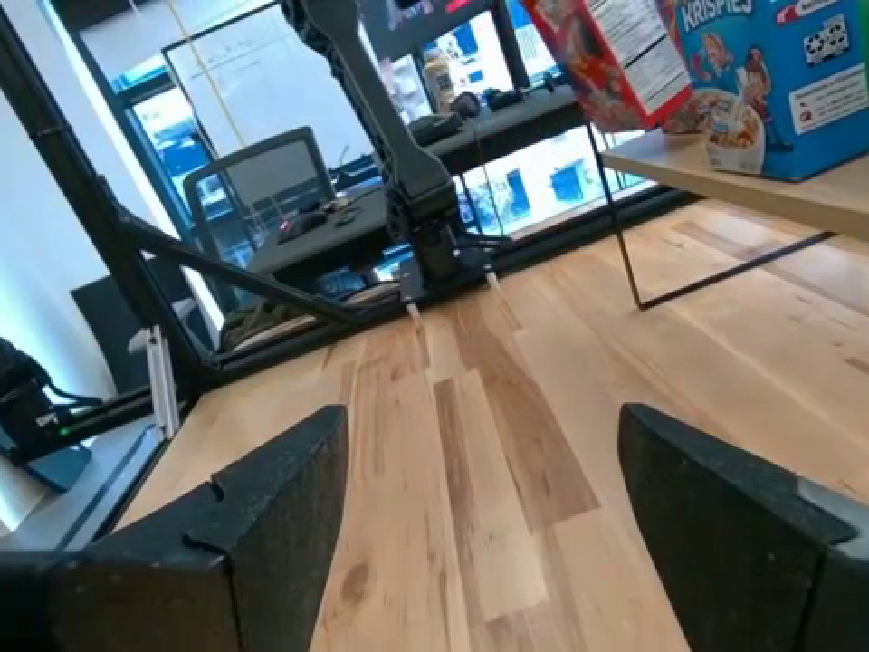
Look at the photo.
**What is the fingertip distance to the blue cereal box at column 775, row 62?
[A] 101 centimetres
[B] 11 centimetres
[C] 22 centimetres
[D] 48 centimetres**
[C]

